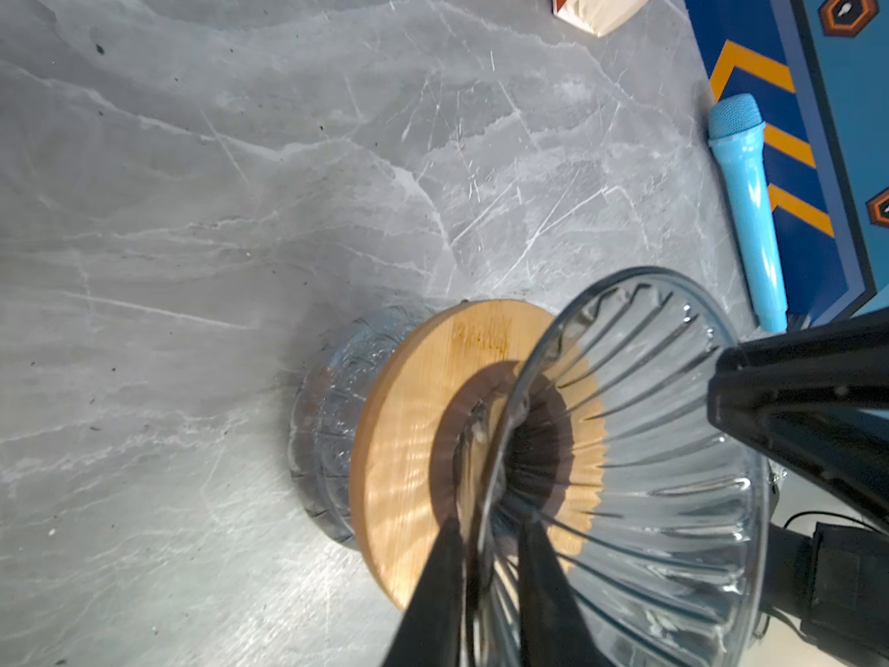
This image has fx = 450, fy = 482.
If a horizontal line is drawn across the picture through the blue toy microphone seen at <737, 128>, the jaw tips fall below it.
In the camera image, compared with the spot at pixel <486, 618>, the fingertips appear higher.
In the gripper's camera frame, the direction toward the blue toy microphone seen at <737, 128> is up.
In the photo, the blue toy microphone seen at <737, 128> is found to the right of the gripper.
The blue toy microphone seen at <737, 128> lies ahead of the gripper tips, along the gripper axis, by 38 cm.
